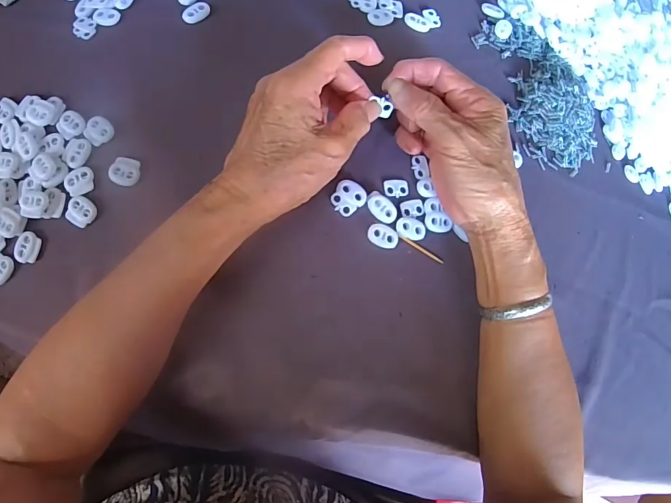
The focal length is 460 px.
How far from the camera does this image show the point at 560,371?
288mm

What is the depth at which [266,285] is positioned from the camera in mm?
300

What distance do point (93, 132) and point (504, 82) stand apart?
33.7 cm

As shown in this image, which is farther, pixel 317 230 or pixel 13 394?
pixel 317 230

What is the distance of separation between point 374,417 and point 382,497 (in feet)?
0.469

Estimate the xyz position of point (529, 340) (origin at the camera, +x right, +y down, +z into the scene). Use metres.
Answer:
(0.135, 0.056, 0.289)

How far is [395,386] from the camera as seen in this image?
31.7 centimetres

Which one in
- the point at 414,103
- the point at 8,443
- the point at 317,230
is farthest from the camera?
the point at 317,230

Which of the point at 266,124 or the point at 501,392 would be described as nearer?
the point at 266,124

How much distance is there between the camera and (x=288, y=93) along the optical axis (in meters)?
0.243

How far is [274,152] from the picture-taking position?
9.74 inches

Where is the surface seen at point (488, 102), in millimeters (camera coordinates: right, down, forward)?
(102, -99, 277)

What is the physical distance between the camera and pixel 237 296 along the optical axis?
0.962ft

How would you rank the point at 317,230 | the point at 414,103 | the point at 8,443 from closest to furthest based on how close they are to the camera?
the point at 8,443 < the point at 414,103 < the point at 317,230

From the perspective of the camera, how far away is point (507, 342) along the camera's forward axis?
29.4cm

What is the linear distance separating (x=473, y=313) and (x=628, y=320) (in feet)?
0.661

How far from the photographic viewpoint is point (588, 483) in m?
0.385

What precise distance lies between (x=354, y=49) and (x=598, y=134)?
0.284 metres

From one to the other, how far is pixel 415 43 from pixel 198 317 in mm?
280

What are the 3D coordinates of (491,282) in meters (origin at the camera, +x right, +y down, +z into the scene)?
(0.108, 0.019, 0.302)

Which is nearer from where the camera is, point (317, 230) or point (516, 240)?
point (516, 240)

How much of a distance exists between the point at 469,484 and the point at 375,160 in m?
0.302

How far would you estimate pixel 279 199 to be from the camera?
255 mm
